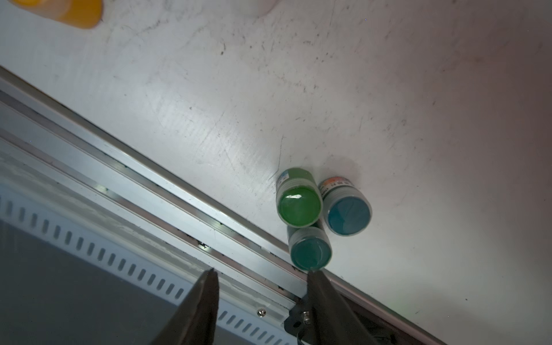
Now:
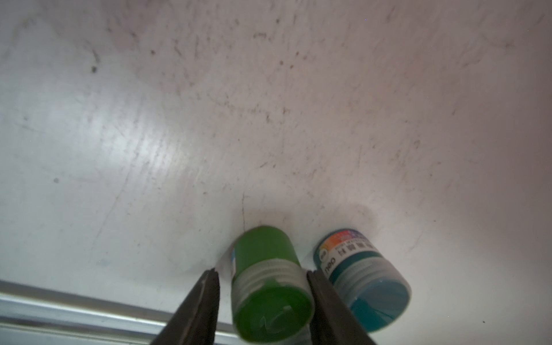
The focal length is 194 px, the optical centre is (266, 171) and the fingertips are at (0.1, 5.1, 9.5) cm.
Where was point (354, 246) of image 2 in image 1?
[342, 183]
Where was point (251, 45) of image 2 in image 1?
[301, 47]
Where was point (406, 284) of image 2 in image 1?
[369, 205]
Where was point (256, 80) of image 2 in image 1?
[301, 67]
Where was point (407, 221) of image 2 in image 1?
[394, 180]
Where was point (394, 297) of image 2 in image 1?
[356, 210]
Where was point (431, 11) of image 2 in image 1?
[417, 34]
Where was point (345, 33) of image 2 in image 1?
[357, 44]
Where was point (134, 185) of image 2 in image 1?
[225, 118]
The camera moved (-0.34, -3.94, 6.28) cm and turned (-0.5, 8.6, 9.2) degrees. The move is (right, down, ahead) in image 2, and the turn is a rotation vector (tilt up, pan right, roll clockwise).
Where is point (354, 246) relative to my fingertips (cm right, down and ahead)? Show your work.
In image 1: (342, 183)
Lens distortion: small
Without the rotation = (342, 183) rotated by (0.5, -8.6, -9.2) degrees = (311, 171)
Disparity in y = 171 - 246 = -75 px
Pixels from centre = 171 - 171 = 0 px
Depth = (focal length × move down - pixels from centre × move ahead) / disparity = (194 × (-3.94) - 0 × 6.28) / (-75) = (-764.36 - 0) / (-75) = -764.36 / (-75) = 10.2 cm
Right of the camera ≈ 4.7 cm
Down from the camera ≈ 3.7 cm
Offset = (right, down, depth) - fingertips = (4.7, 3.7, 10.2) - (0.1, 5.1, 9.5) = (4.6, -1.4, 0.7) cm
Is that point where the fingertips would close? maybe
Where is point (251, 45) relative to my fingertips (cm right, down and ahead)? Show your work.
In image 1: (301, 47)
Lens distortion: small
Without the rotation = (301, 47) rotated by (0.5, -8.6, -9.2) degrees = (252, 44)
Disparity in x = 252 - 251 = 1 px, too small to triangulate
Depth ≈ 7.5 cm
Right of the camera ≈ -0.6 cm
Down from the camera ≈ -4.6 cm
Offset = (right, down, depth) - fingertips = (-0.6, -4.6, 7.5) - (0.1, 5.1, 9.5) = (-0.7, -9.7, -2.0) cm
Is that point where the fingertips would close? no
